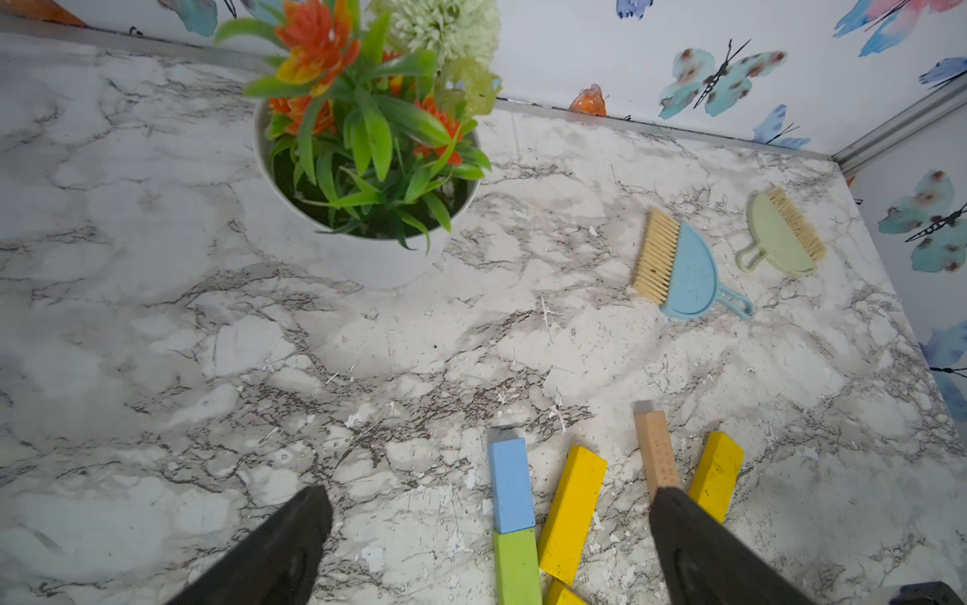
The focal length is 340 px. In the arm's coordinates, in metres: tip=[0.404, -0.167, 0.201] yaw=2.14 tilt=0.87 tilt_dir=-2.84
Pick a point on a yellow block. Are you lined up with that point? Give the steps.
Yellow block: pixel (579, 488)
Spot straight below the gripper: (416, 466)
Error right in the picture ~ 0.130 m
Error up in the picture ~ -0.017 m
Picture right, in the arm's axes = (cos(yaw), sin(yaw)) = (cos(2.14), sin(2.14)) = (-0.539, 0.842)
Picture up, in the arm's axes = (-sin(yaw), cos(yaw)) = (-0.842, -0.539)
Move = error right * picture right + error up * picture up = 0.130 * (-0.539, 0.842) + (-0.017) * (-0.842, -0.539) = (-0.056, 0.119) m
New position = tip + move = (0.404, -0.167) + (-0.056, 0.119) = (0.348, -0.048) m
Length of the move = sqrt((-0.056)**2 + 0.119**2) = 0.132 m
Lined up (within 0.02 m)? 0.132 >= 0.02, so no
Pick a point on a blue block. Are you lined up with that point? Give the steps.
Blue block: pixel (508, 452)
Spot straight below the gripper: (416, 466)
Error right in the picture ~ 0.070 m
Error up in the picture ~ 0.009 m
Picture right, in the arm's axes = (cos(yaw), sin(yaw)) = (cos(2.14), sin(2.14)) = (-0.539, 0.842)
Picture up, in the arm's axes = (-sin(yaw), cos(yaw)) = (-0.842, -0.539)
Move = error right * picture right + error up * picture up = 0.070 * (-0.539, 0.842) + 0.009 * (-0.842, -0.539) = (-0.045, 0.054) m
New position = tip + move = (0.404, -0.167) + (-0.045, 0.054) = (0.359, -0.113) m
Length of the move = sqrt((-0.045)**2 + 0.054**2) = 0.070 m
Lined up (within 0.02 m)? 0.070 >= 0.02, so no
